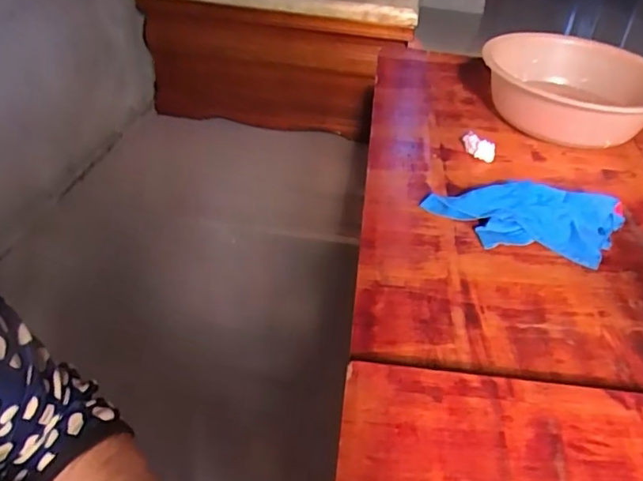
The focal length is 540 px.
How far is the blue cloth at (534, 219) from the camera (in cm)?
70.7
